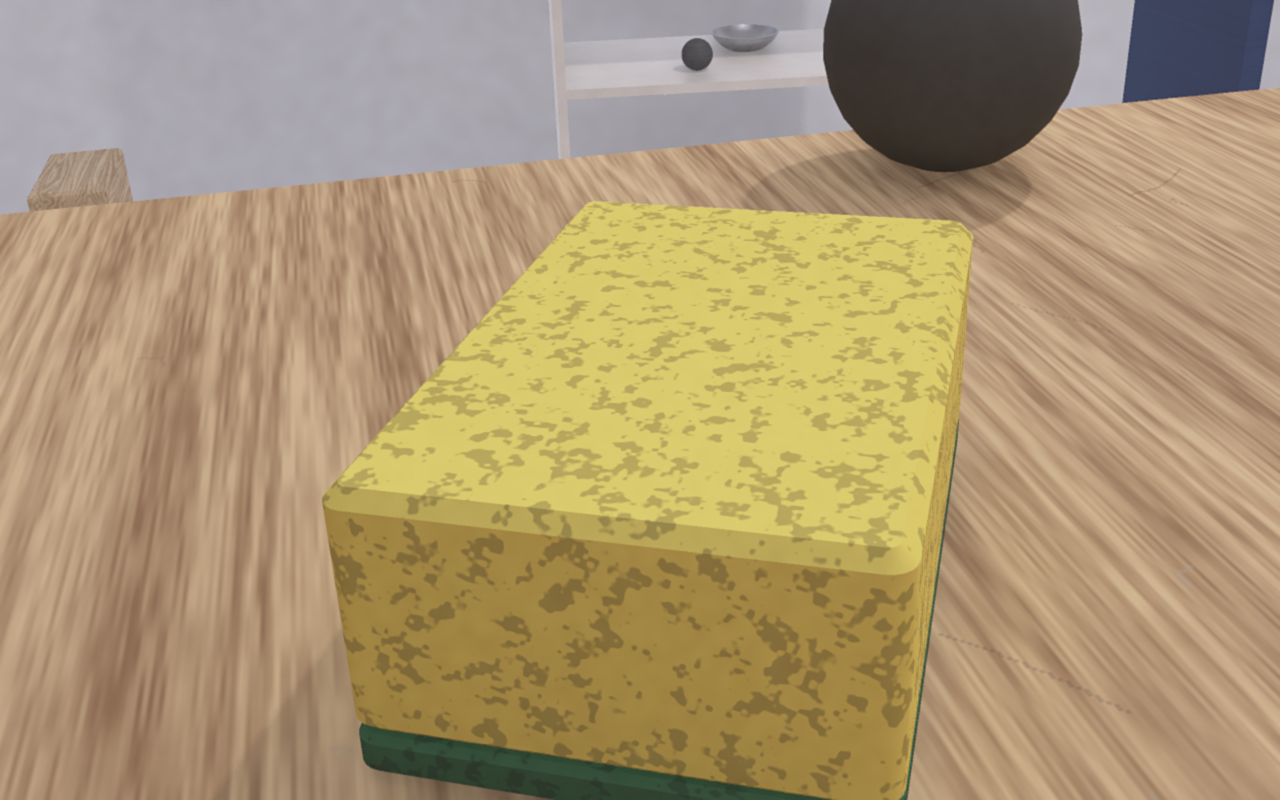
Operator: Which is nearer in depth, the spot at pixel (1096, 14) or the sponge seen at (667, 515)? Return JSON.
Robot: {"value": "sponge seen at (667, 515)"}
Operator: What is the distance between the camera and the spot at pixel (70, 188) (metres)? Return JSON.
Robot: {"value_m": 1.63}
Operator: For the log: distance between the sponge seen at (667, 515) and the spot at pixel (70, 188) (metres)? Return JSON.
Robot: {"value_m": 1.65}
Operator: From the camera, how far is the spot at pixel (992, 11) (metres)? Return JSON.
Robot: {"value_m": 0.34}
